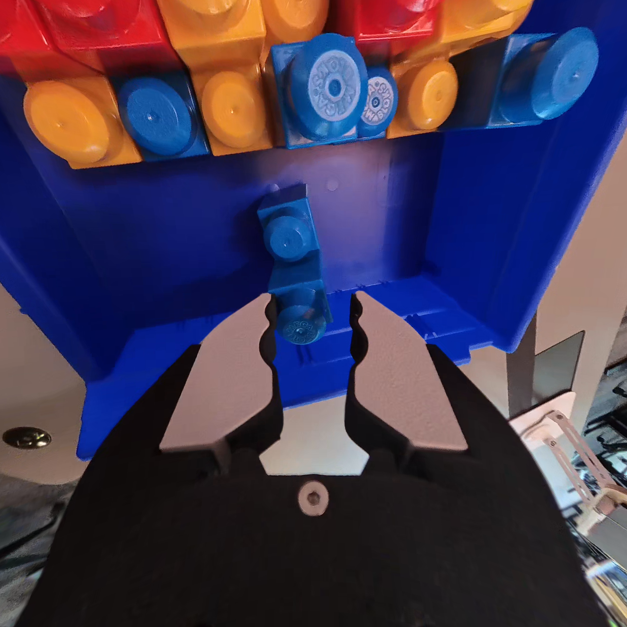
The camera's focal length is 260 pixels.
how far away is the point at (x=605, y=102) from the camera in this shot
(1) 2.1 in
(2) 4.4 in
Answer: 2
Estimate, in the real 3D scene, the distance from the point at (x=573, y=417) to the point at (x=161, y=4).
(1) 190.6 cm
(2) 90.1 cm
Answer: 2
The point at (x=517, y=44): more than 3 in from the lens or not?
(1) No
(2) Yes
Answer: 2
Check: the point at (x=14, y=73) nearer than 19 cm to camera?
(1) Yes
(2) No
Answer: 1
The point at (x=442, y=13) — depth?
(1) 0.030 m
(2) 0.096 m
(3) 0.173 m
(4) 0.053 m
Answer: 2
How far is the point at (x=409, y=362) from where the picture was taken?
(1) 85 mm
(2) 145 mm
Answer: 1
